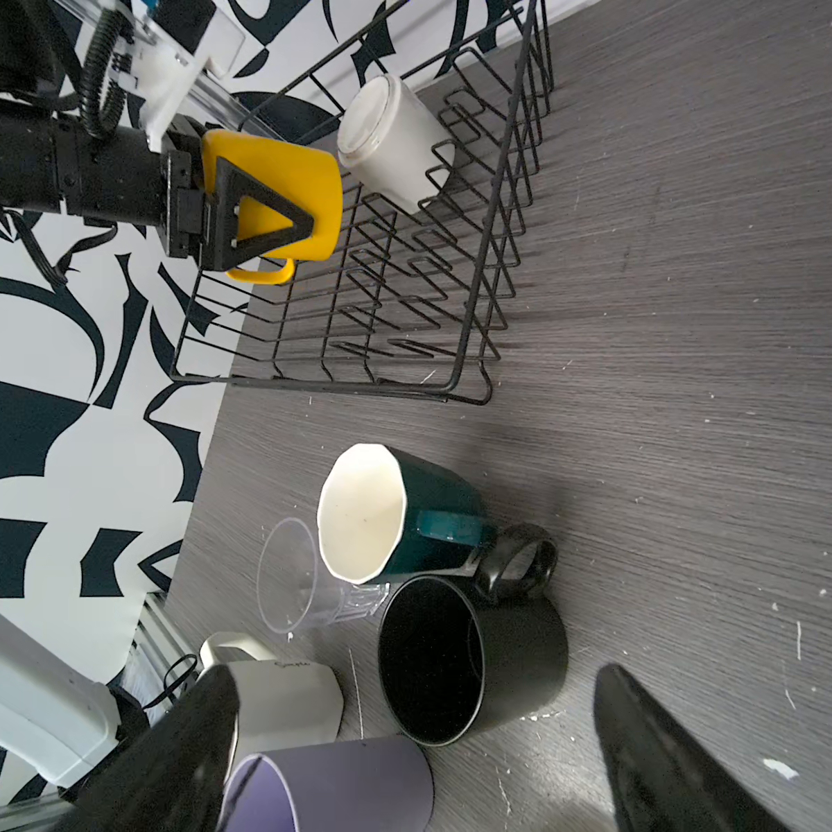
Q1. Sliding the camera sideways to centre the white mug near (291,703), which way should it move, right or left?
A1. left

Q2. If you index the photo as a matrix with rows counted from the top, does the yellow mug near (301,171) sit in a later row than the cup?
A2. no

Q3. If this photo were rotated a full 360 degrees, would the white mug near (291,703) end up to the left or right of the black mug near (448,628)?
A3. left

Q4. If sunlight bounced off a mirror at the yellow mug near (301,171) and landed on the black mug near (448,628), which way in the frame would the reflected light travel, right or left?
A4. right

